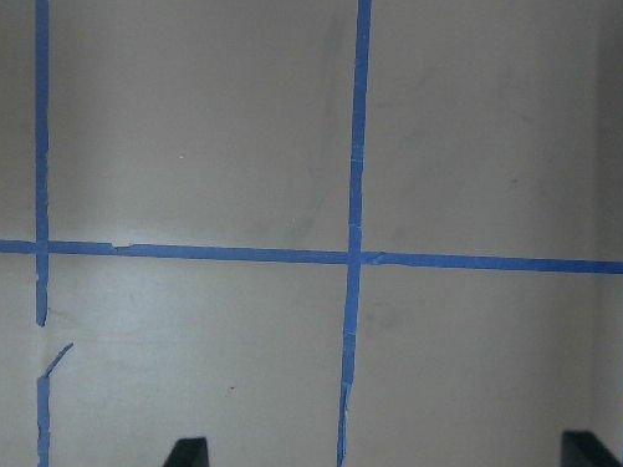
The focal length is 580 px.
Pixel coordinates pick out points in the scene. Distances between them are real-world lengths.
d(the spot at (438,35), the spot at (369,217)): 5.9 inches
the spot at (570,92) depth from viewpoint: 17.5 inches
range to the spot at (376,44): 17.5 inches
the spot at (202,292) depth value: 18.5 inches
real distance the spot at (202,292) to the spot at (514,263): 9.9 inches
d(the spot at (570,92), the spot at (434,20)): 4.7 inches
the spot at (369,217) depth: 18.1 inches
